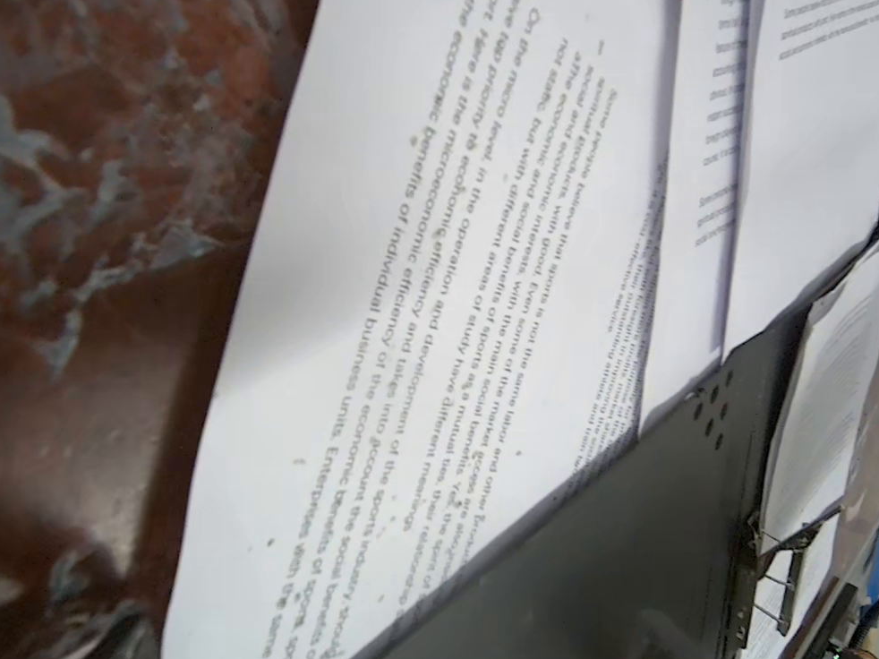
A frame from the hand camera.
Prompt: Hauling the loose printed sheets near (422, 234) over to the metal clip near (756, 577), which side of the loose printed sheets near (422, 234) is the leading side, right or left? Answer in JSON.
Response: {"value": "right"}

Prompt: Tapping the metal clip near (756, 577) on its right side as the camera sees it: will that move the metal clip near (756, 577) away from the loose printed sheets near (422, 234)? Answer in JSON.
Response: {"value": "no"}

